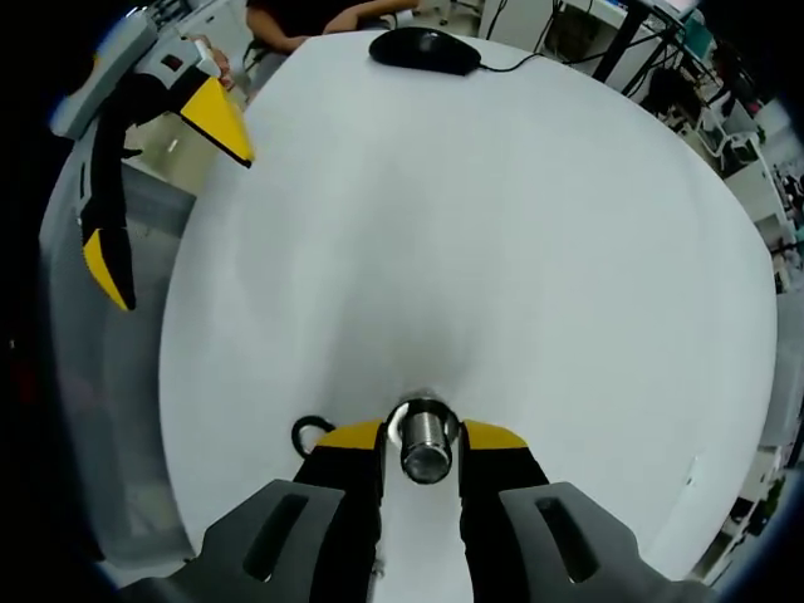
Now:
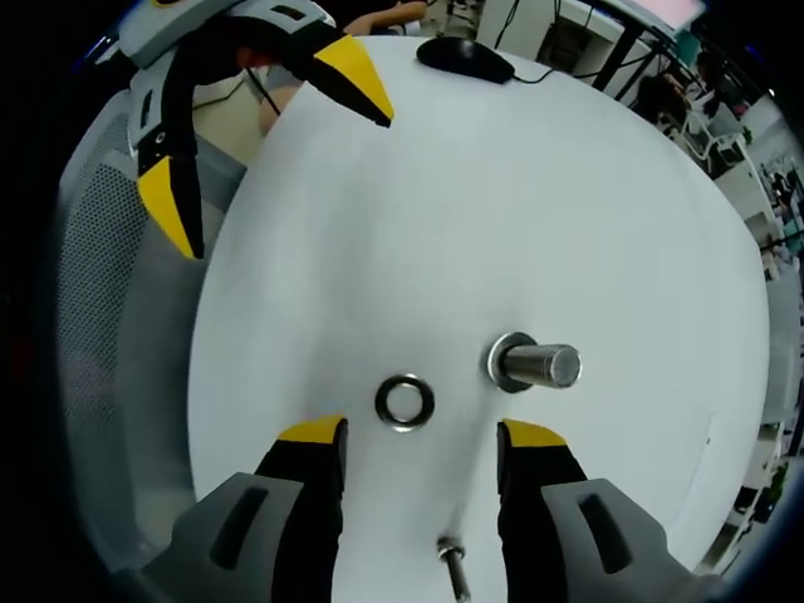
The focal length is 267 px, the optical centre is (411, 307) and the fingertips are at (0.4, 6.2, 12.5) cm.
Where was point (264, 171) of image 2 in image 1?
[209, 201]
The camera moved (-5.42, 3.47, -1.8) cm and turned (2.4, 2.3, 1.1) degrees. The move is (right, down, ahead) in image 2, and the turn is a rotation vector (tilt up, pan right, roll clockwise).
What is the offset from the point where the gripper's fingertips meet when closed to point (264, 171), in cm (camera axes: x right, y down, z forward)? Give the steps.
Same point in image 1: (209, 201)
Lens distortion: too large to triangulate
Estimated depth ≈ 18.1 cm
Right of the camera ≈ -12.5 cm
Down from the camera ≈ -11.6 cm
From the fingertips = (right, down, depth) − fingertips = (-12.5, -11.6, 18.1) − (0.4, 6.2, 12.5) = (-12.9, -17.8, 5.6) cm
Between the fingers? no
